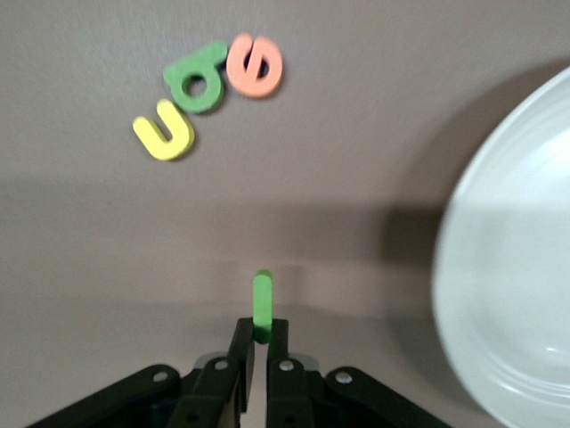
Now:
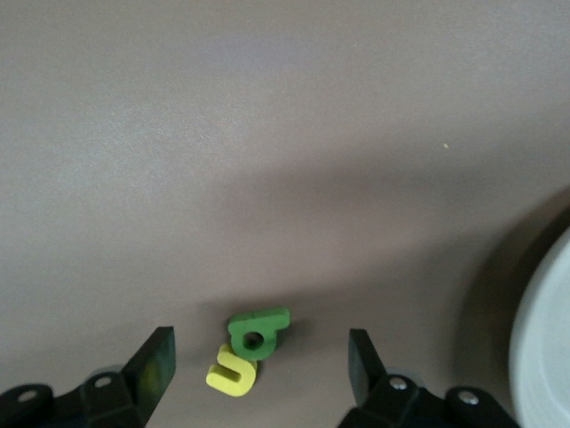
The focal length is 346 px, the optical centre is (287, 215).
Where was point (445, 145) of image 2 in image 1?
out of view
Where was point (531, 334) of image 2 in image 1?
[476, 176]
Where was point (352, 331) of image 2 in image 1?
on the gripper
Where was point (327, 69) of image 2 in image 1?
out of view
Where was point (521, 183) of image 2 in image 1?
[523, 35]
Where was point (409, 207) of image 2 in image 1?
[400, 20]
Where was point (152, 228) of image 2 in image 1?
out of view
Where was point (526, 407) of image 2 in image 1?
[444, 254]
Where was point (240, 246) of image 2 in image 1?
out of view
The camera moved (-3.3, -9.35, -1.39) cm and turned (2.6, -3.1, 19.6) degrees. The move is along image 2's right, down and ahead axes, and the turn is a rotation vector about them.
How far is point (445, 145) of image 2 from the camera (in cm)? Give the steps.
Match in image 1: out of view, so can't triangulate
Depth ≈ 17.0 cm
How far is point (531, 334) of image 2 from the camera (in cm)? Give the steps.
Match in image 1: (476, 176)
Lens distortion: small
Corrected for the turn = (476, 176) rotated by (-2.6, 3.1, -19.6) degrees = (477, 125)
Shift in y = 125 - 334 = -209 px
Pixels from centre = 125 - 215 = -90 px
Depth = (focal length × move down - pixels from centre × move ahead) / shift = (346 × (-9.35) - (-90) × (-1.39)) / (-209) = (-3235.1 - 125.1) / (-209) = -3360.2 / (-209) = 16.1 cm
